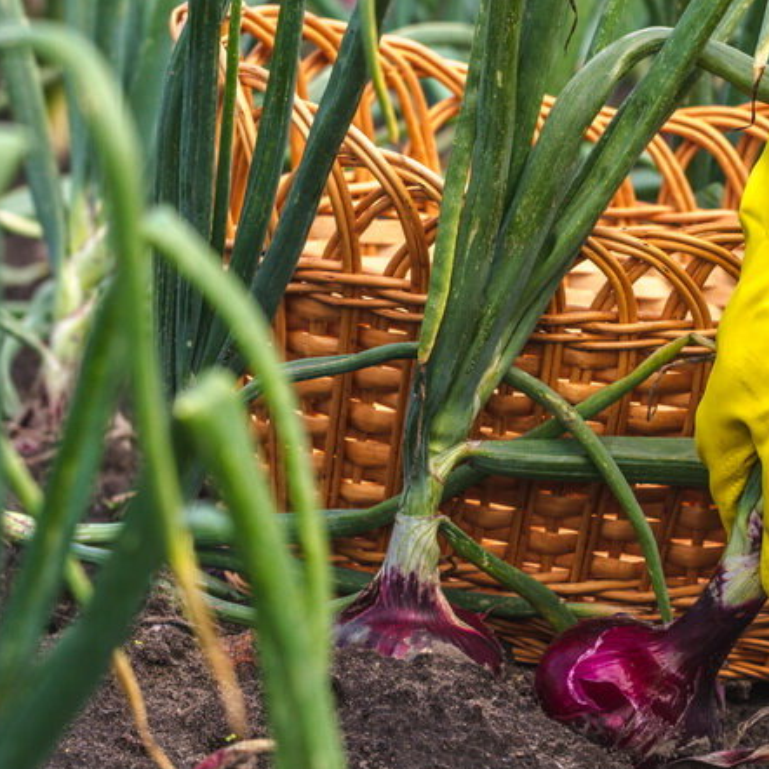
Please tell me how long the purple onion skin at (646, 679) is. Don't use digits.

Ten centimetres

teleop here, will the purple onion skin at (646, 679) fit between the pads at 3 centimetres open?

No

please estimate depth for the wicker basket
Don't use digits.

Ninety-five centimetres

